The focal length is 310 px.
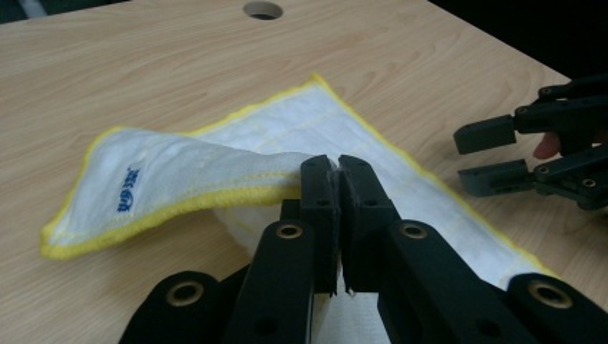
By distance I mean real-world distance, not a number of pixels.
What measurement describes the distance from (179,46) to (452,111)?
0.287 m

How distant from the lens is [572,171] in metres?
0.178

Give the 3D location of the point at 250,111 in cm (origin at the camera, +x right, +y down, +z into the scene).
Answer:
(-4.8, -5.4, 27.5)

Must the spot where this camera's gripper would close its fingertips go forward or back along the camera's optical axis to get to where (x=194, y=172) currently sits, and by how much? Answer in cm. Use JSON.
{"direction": "forward", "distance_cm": 3.4}

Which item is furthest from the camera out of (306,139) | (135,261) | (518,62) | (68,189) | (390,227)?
(518,62)

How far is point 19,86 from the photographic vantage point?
0.258 meters

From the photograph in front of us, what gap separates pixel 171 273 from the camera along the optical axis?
184mm

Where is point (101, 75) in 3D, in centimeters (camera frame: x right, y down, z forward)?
(-18.3, -8.8, 27.9)

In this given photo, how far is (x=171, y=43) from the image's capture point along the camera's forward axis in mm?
321

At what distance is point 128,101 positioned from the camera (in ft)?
0.865

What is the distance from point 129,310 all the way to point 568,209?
0.328 m

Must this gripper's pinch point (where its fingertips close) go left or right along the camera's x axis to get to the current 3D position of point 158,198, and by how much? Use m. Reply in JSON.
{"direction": "left", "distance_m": 0.081}

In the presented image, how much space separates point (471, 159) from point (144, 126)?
0.915ft

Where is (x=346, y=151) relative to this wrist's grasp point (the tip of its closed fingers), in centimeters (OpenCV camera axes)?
(2.5, -2.5, 14.5)

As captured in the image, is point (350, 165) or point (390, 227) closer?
point (390, 227)

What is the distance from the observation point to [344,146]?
0.858 feet

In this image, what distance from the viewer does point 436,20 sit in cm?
43.5

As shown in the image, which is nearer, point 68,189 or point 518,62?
point 68,189

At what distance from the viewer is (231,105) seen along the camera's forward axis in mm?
277

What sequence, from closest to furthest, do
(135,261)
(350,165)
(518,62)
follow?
1. (350,165)
2. (135,261)
3. (518,62)

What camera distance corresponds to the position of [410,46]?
0.381 m

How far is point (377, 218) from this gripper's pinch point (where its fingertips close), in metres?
0.038

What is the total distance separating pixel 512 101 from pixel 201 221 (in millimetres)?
343

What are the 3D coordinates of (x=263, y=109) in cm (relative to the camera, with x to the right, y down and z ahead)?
(-3.7, -5.6, 27.7)

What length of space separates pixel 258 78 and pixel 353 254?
26.0 cm

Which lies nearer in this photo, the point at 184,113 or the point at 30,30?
the point at 184,113

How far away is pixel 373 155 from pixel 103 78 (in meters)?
0.248
